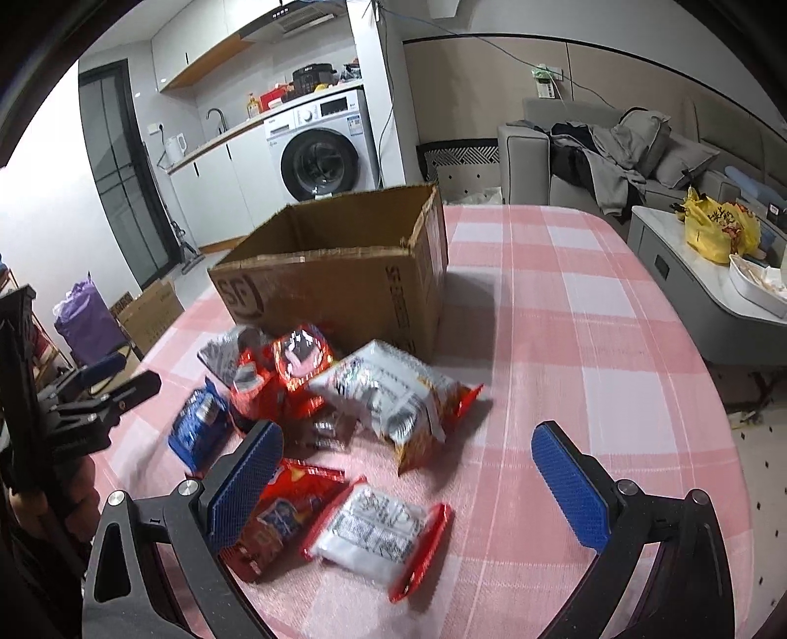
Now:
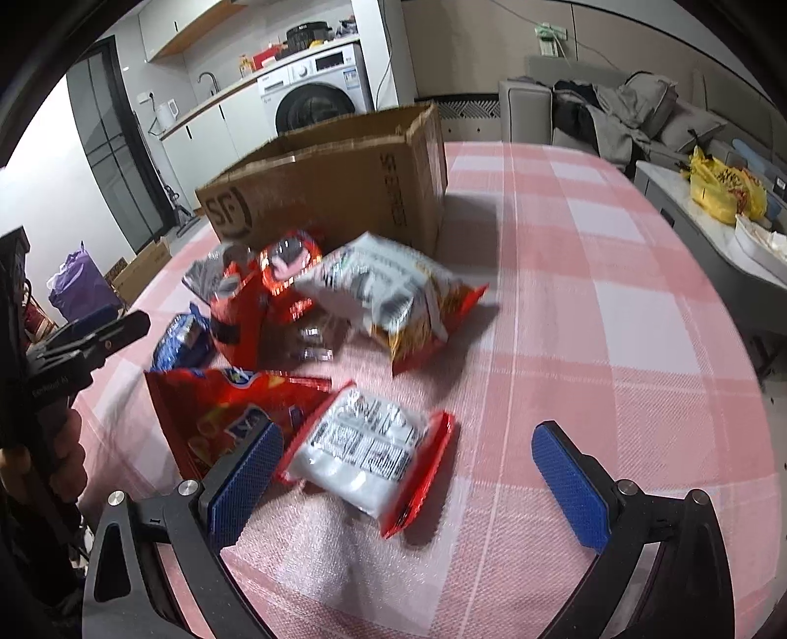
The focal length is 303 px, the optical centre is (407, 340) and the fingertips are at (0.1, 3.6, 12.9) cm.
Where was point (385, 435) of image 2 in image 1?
[393, 526]
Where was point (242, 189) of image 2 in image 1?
[254, 278]
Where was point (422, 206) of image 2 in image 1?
[424, 310]
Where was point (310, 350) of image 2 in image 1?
[324, 440]
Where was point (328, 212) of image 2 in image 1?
[336, 308]
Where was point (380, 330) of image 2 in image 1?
[387, 438]
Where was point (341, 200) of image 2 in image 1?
[348, 301]
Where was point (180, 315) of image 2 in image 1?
[198, 391]
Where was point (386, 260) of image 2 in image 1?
[392, 375]
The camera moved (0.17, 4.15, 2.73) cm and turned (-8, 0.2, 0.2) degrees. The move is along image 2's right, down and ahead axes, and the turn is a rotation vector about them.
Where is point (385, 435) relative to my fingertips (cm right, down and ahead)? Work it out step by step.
Match in image 1: (393, 526)
Lens distortion: too large to triangulate
Depth ≈ 13.6 cm
Right of the camera = (x - centre x) * depth / focal length = (385 - 407) * 13.6 / 303 = -1.0 cm
Down from the camera = (y - centre y) * depth / focal length = (435 - 340) * 13.6 / 303 = 4.3 cm
From the fingertips = (right, down, depth) - fingertips = (-1.0, 4.3, 13.6) - (0.1, 3.6, 12.9) = (-1.1, 0.7, 0.7) cm
Is that point where the fingertips would close? yes
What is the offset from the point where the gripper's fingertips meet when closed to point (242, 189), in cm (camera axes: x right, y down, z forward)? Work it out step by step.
Match in image 1: (254, 278)
Lens distortion: too large to triangulate
Depth ≈ 21.2 cm
Right of the camera ≈ -14.5 cm
Down from the camera ≈ -13.2 cm
From the fingertips = (right, down, depth) - fingertips = (-14.5, -13.2, 21.2) - (0.1, 3.6, 12.9) = (-14.6, -16.8, 8.3) cm
Is that point where the fingertips would close? no
